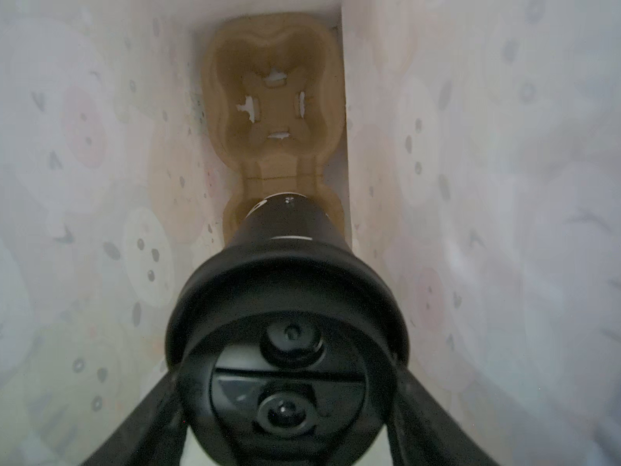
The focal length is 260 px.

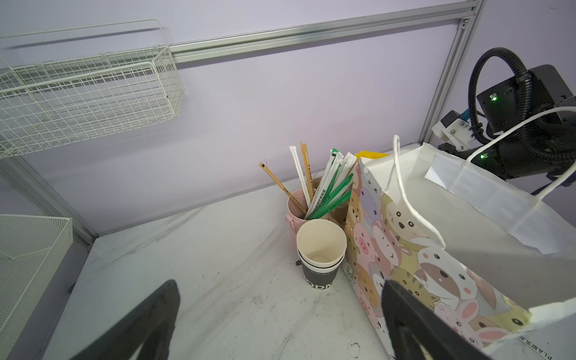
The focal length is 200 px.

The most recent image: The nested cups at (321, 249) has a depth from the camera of 16 in.
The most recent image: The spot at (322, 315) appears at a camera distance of 15 in.
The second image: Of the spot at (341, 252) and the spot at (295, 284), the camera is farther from the spot at (295, 284).
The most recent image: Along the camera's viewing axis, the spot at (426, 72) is 25 in out.
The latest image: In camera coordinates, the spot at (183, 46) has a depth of 16 in.
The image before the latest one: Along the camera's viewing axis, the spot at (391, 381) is 3 in out.
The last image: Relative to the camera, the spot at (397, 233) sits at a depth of 9 in.
